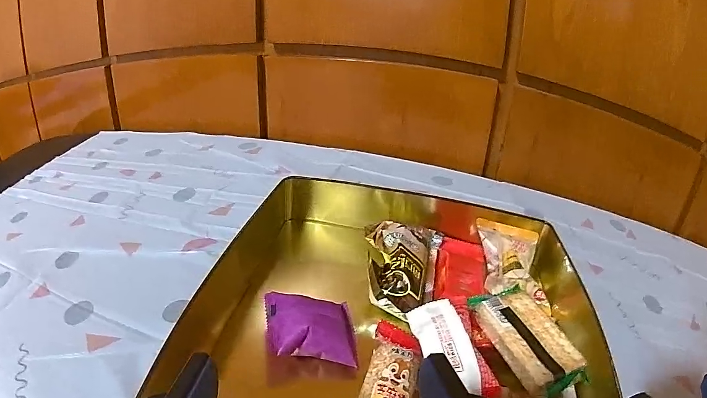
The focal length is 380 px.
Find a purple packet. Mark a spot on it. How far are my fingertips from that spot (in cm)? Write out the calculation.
Where the fingertips would meet: at (316, 354), depth ≈ 13.1 cm
Purple packet: at (311, 334), depth ≈ 23.6 cm
Ahead = object depth − fingertip depth = 23.6 − 13.1 = 10.5 cm
Right of the fingertips ≈ -0.3 cm
Down from the fingertips ≈ 1.5 cm
Distance = √(ahead² + right² + down²) = √(10.5² + (-0.3)² + 1.5²) = 10.6 cm
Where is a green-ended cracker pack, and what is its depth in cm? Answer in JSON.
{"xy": [527, 343], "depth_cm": 22.1}
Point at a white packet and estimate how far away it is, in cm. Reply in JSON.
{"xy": [444, 337], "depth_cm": 23.0}
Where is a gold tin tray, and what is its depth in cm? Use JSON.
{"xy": [215, 269], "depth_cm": 25.5}
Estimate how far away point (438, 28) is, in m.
0.445
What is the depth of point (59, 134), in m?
0.820
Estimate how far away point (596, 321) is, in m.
0.218
